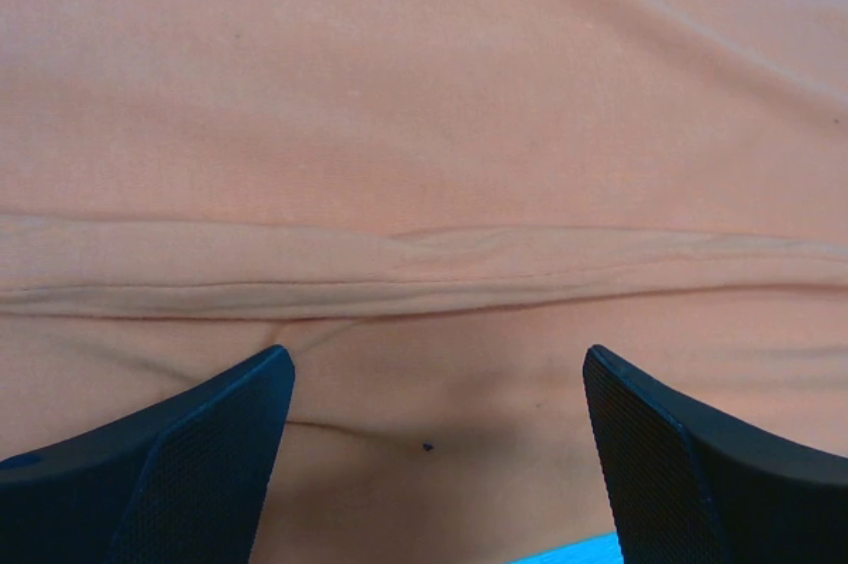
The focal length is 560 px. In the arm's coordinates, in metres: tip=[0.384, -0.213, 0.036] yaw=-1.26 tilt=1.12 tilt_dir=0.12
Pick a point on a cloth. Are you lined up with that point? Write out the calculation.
Cloth: pixel (436, 169)
Spot straight below the gripper: (412, 365)
Offset right in the image ≈ 0.006 m
Offset up in the image ≈ 0.063 m
Image right, in the arm's axes = (cos(yaw), sin(yaw)) = (cos(-1.26), sin(-1.26)) = (0.306, -0.952)
Image up, in the arm's axes = (-sin(yaw), cos(yaw)) = (0.952, 0.306)
Move = offset right × image right + offset up × image up = 0.006 × (0.306, -0.952) + 0.063 × (0.952, 0.306) = (0.062, 0.014) m
New position = tip + move = (0.384, -0.213) + (0.062, 0.014) = (0.446, -0.199) m
Distance to move = √(0.062² + 0.014²) = 0.064 m
Lined up (within 0.02 m)? 0.064 ≥ 0.02, so no
